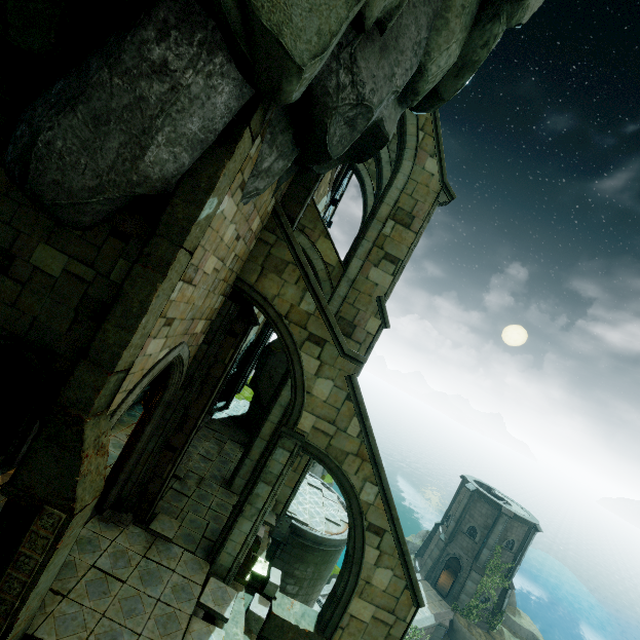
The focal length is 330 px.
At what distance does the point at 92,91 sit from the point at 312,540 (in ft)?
52.5

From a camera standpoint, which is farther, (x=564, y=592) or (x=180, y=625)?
(x=564, y=592)

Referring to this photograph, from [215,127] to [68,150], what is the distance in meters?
2.20

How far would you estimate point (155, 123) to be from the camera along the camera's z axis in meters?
4.88

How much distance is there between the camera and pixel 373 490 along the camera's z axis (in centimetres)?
979

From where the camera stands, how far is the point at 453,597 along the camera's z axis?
2892 centimetres

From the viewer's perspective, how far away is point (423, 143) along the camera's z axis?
14371 mm

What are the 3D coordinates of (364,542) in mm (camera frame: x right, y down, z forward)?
(1315, 6659, 9741)

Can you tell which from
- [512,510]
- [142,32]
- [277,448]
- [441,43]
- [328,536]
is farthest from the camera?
[512,510]

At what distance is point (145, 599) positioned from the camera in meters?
7.69

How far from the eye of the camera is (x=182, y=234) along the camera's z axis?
18.5 feet

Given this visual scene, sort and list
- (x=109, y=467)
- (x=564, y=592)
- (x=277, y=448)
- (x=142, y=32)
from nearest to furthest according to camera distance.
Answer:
(x=142, y=32)
(x=277, y=448)
(x=109, y=467)
(x=564, y=592)

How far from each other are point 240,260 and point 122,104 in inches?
187

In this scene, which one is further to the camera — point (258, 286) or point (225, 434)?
point (225, 434)

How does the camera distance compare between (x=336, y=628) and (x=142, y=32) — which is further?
(x=336, y=628)

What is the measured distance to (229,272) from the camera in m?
8.81

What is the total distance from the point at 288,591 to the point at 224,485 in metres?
5.45

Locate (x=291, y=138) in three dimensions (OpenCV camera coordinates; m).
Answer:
(-0.60, -3.80, 6.92)

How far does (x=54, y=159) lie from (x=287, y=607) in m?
12.6

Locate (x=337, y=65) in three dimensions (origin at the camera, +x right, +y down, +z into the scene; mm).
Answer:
(315, -4625, 6037)

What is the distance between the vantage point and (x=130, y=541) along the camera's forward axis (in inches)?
352

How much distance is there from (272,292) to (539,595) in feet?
306

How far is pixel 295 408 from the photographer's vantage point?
970 cm
